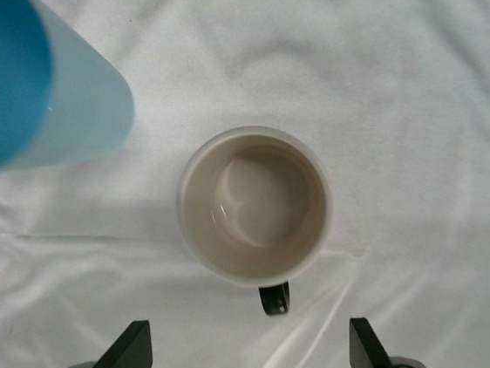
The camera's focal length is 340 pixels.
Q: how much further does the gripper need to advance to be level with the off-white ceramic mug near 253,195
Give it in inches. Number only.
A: 4
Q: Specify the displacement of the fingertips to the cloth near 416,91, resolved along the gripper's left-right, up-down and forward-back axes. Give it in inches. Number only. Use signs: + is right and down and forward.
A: (5, -5, 4)
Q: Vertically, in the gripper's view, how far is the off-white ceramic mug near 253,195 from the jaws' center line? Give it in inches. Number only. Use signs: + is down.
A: -2
